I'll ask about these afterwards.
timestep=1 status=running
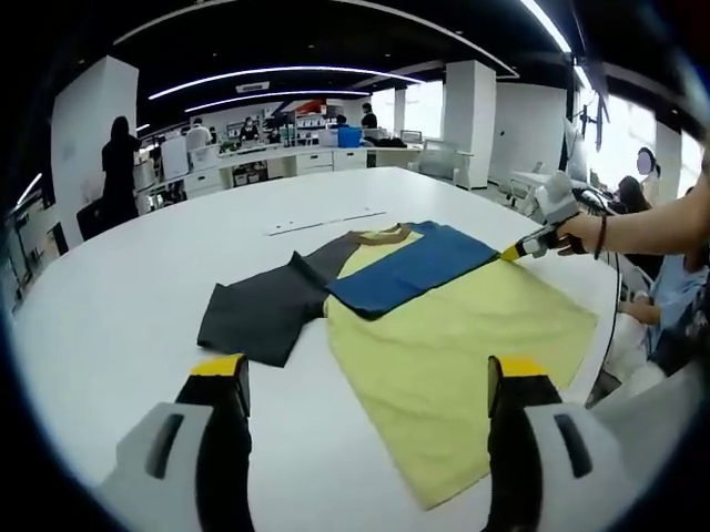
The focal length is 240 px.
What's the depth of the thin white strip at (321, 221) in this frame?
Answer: around 0.53 m
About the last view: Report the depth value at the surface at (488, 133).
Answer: around 3.75 m
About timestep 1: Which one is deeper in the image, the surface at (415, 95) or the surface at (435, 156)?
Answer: the surface at (415, 95)
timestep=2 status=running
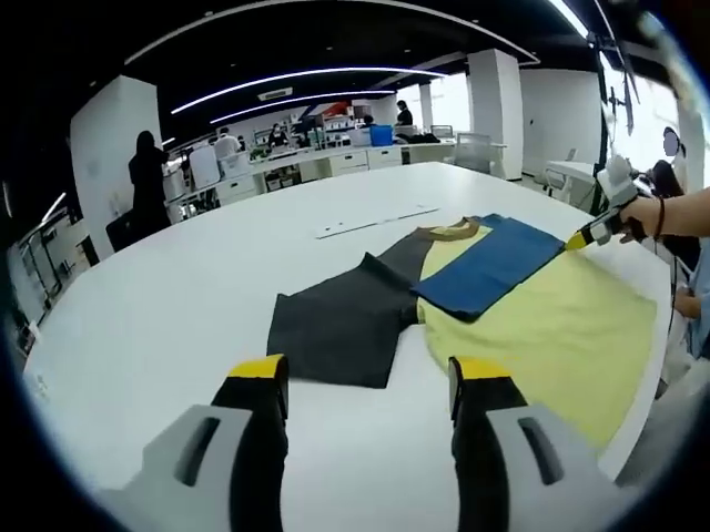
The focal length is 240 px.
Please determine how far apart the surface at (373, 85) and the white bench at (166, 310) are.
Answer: around 7.86 m
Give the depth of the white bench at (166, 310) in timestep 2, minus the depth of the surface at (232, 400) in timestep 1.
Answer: 0.23 m
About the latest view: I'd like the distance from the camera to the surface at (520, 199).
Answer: around 0.58 m
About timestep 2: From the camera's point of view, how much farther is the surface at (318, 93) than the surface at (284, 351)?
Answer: around 5.25 m
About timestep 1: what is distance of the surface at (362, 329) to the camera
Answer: around 0.26 m
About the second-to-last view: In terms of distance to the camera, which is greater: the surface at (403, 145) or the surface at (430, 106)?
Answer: the surface at (430, 106)
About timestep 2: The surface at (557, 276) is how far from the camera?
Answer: around 0.27 m
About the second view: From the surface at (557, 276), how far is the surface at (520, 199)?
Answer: around 0.41 m
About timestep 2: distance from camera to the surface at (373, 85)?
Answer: around 5.83 m
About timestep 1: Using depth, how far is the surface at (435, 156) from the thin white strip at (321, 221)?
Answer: around 2.70 m
